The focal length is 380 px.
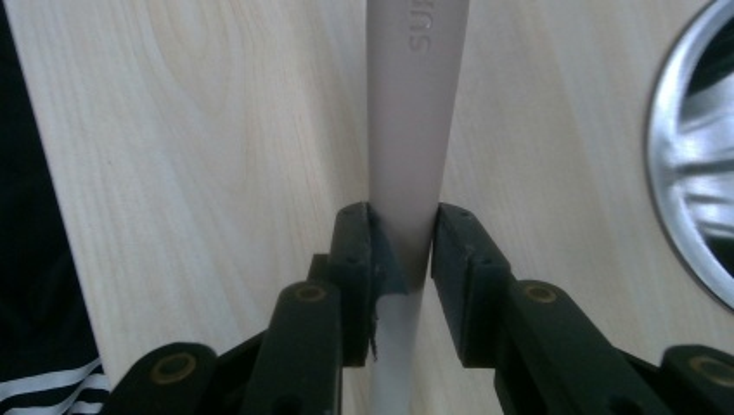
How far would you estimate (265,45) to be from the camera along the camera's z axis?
5.33 inches

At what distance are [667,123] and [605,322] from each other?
77mm

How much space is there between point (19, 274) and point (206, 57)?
0.15m

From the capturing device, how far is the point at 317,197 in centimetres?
13.7

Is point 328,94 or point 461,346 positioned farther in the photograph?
point 328,94

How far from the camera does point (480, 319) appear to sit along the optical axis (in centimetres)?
7.4

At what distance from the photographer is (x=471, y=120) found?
0.14 meters

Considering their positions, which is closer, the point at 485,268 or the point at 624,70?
the point at 485,268

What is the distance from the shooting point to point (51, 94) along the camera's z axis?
0.13m

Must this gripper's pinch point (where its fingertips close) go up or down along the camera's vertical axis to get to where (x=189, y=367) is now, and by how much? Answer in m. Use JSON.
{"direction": "down", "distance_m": 0.018}

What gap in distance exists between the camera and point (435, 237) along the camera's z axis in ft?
0.32

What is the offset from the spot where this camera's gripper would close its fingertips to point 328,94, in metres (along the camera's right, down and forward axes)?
(-0.023, -0.047, 0.024)

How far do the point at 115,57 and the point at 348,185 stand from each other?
0.10 m

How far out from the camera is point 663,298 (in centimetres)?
14.1

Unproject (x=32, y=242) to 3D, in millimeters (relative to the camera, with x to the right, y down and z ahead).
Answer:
(-168, 18, 188)

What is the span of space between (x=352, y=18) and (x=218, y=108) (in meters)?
0.06

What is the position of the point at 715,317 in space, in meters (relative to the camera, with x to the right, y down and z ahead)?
(0.132, 0.042, 0.142)

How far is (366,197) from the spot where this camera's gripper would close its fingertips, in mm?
28

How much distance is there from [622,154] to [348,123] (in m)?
0.10

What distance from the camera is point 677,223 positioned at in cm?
13.8

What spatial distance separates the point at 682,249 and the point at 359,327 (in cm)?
13.5

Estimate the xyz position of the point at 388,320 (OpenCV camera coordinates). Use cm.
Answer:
(0.6, 2.9, 9.5)

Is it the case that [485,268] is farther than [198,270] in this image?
No

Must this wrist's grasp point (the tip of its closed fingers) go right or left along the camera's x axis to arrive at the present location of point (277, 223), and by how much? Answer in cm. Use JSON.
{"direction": "left", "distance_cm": 4.1}

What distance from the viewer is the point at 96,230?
13.5cm
